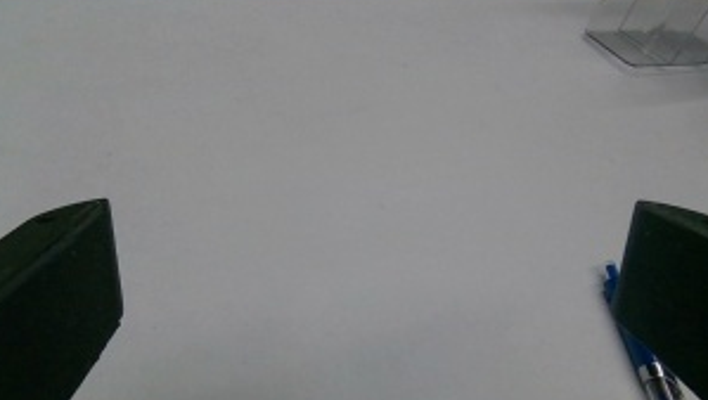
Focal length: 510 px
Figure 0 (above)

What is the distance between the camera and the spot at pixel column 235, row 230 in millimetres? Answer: That's 220 millimetres.
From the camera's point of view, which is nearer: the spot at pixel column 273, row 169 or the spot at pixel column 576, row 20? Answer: Should be the spot at pixel column 273, row 169.
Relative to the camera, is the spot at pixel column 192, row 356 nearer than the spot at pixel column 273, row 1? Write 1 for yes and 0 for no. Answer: 1
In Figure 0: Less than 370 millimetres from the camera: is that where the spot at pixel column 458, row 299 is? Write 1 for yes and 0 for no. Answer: 1
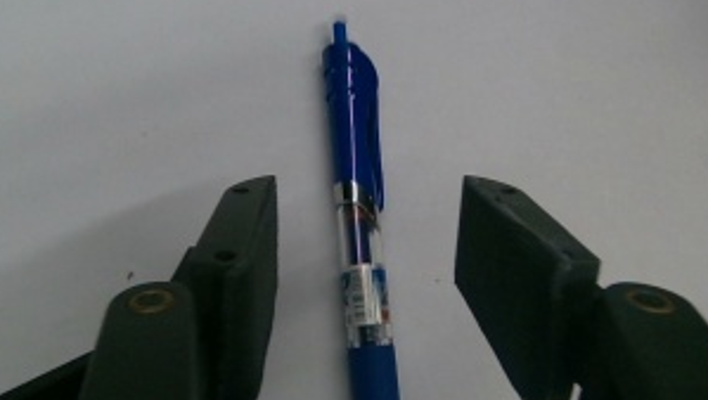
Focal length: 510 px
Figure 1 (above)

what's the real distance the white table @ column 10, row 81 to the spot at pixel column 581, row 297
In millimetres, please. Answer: approx 138 millimetres
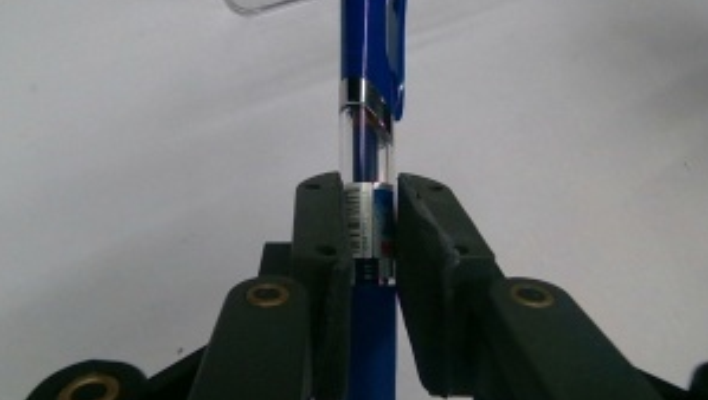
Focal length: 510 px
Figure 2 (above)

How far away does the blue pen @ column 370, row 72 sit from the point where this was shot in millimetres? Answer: Roughly 95 millimetres.
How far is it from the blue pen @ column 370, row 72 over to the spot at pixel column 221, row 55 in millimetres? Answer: ~136 millimetres
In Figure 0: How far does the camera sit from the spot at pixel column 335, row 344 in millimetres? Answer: Its depth is about 192 millimetres.
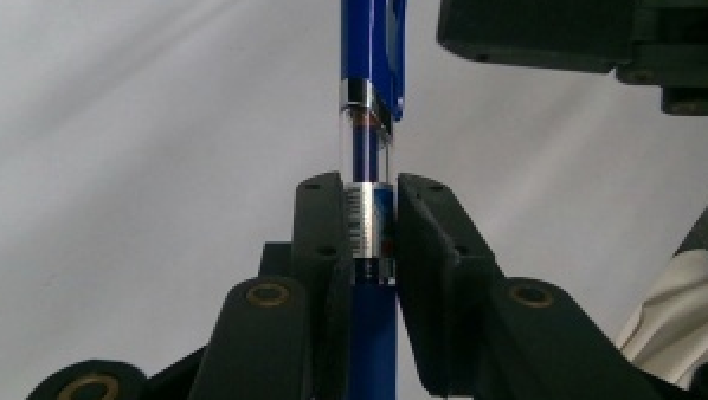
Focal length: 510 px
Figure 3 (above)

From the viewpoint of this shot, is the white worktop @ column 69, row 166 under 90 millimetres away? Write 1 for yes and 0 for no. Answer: 0
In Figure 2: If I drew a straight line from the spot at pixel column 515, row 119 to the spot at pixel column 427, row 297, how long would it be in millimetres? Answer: That's roughly 190 millimetres.
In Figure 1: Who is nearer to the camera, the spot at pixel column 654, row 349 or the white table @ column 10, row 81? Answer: It looks like the spot at pixel column 654, row 349 is nearer.
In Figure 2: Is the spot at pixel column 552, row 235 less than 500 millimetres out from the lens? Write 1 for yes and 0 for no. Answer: 1
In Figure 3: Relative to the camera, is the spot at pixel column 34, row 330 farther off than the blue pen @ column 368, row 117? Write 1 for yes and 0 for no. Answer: 1
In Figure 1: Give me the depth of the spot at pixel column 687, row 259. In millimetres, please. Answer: That's 186 millimetres.
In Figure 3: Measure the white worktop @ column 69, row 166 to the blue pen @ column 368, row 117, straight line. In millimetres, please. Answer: About 130 millimetres, straight-line.
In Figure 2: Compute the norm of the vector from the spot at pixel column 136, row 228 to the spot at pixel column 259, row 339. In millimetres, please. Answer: approx 126 millimetres
